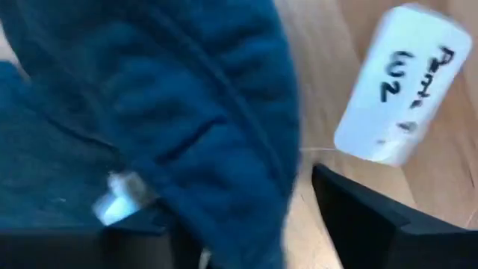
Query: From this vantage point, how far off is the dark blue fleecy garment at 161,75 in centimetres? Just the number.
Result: 9.1
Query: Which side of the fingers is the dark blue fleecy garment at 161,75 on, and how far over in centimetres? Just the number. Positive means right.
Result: -4.0
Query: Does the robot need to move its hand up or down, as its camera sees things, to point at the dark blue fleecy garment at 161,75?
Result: up
